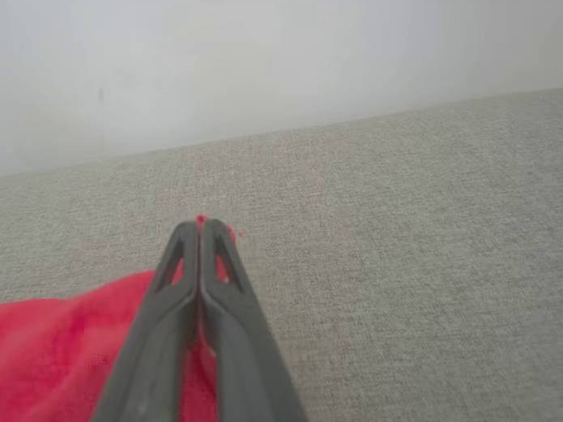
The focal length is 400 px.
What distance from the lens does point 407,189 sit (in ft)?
0.724

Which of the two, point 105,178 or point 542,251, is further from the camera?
point 105,178

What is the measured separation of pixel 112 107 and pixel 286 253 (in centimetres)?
31.9

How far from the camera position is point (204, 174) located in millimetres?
253

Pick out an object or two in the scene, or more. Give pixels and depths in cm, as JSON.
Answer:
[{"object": "pale wall", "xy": [181, 6], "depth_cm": 36.3}]

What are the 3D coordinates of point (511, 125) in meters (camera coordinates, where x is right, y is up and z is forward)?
(0.146, 0.055, 0.278)

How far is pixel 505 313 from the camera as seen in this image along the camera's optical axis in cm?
15.8

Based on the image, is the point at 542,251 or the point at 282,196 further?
the point at 282,196

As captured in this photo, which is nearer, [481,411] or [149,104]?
[481,411]

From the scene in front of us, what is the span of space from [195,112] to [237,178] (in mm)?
214

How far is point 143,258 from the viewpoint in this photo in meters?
0.188

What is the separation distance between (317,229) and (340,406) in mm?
87

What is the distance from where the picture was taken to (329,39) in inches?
15.81

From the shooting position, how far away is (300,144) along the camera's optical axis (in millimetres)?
280

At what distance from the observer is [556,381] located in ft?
0.453

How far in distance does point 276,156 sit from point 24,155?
341 mm

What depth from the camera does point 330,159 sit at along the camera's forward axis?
10.06 inches

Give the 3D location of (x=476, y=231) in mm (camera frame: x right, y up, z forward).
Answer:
(87, -9, 194)
